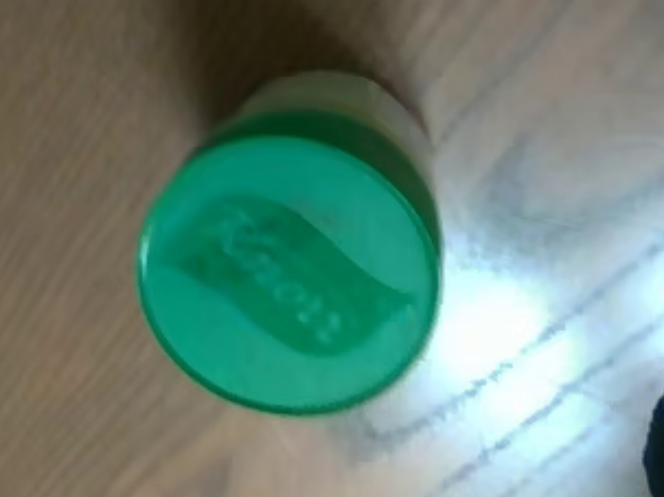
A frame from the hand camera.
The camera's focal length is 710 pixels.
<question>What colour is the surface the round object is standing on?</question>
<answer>Brown, with a wood-like grain</answer>
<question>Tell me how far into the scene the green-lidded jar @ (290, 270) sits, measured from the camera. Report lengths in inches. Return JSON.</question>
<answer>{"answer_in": 5.9}</answer>
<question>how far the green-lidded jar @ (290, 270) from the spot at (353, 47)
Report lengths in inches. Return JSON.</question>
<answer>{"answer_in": 3.5}</answer>
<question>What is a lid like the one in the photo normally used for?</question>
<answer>It is used to close a container and keep its contents inside.</answer>
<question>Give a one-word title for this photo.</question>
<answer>Container</answer>
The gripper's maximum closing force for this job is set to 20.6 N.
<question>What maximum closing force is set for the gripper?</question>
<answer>The maximum closing force is set to 20.6 N.</answer>
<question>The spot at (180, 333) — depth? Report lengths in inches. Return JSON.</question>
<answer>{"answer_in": 6.3}</answer>
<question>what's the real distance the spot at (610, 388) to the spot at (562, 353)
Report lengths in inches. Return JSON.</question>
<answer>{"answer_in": 0.8}</answer>
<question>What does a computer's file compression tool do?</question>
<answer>It makes files take up less storage space by encoding their data more efficiently.</answer>
